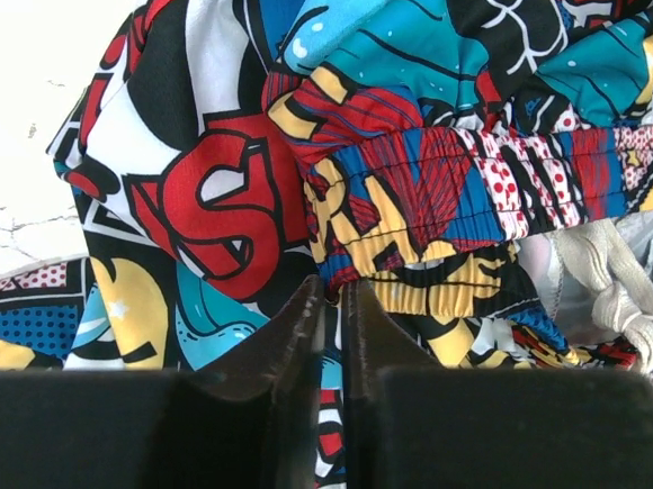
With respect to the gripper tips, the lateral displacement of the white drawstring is 11.1 centimeters to the right.
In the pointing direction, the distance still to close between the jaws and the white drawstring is 5.1 centimeters.
